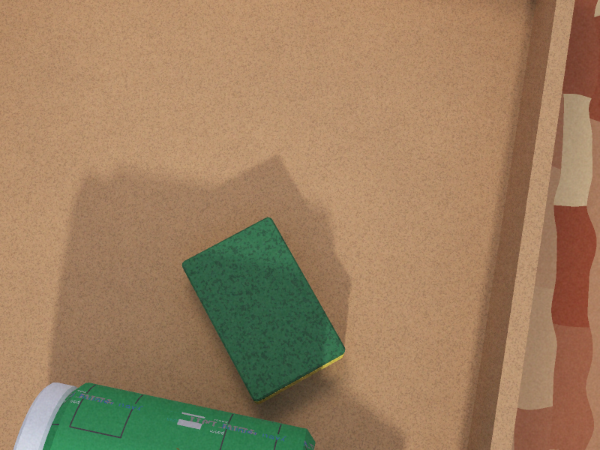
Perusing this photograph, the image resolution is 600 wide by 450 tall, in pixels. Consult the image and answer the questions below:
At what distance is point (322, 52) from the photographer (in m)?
0.618

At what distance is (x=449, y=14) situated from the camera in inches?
24.62

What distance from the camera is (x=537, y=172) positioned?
1.703 feet

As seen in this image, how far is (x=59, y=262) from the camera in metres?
0.580

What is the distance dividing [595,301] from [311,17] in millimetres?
265

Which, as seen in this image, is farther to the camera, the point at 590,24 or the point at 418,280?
the point at 590,24

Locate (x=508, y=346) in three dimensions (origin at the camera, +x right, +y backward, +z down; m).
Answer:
(0.112, -0.492, 0.066)

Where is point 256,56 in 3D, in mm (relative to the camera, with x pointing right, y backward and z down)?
(-29, -617, -114)

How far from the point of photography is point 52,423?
47.6 cm

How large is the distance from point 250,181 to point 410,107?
0.386 feet

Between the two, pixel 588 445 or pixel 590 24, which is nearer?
pixel 588 445

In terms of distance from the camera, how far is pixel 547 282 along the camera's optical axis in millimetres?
578

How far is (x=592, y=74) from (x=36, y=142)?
37.5cm

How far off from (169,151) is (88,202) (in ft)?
0.201

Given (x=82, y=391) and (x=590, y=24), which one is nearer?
(x=82, y=391)

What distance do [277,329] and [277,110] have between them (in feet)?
0.500

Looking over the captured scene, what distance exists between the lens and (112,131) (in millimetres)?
603

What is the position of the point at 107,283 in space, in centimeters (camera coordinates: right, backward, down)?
(-12.1, -57.6, 3.7)

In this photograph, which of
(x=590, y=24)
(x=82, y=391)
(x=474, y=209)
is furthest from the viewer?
(x=590, y=24)

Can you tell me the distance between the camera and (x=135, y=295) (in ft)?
1.883

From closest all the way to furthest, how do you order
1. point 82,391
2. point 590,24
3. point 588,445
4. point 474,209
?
point 82,391, point 588,445, point 474,209, point 590,24

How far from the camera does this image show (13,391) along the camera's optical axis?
55.8 centimetres

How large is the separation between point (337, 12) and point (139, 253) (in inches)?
8.37
